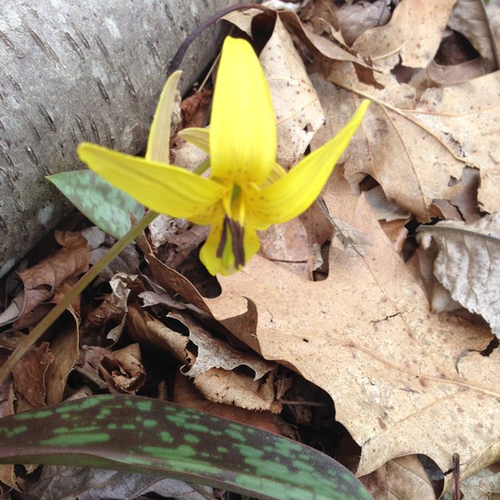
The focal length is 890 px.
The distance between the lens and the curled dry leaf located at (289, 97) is 28.9 centimetres.
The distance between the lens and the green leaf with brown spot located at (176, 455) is 20.6 centimetres.
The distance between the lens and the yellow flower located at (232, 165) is 17.1 centimetres.
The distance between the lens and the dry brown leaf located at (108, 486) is 22.8 centimetres.
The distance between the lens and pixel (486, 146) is 30.4 centimetres.
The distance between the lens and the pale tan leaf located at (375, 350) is 25.7 centimetres.
